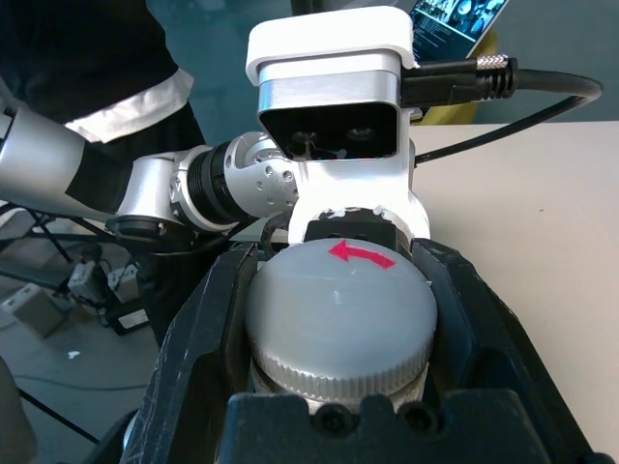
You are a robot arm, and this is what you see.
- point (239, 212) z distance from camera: 28.4 cm
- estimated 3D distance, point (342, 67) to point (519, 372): 9.4 cm
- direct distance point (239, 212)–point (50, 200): 13.8 cm
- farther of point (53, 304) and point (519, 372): Point (53, 304)
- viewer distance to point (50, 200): 27.5 cm
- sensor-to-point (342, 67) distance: 11.7 cm
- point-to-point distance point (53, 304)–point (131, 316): 34.4 cm
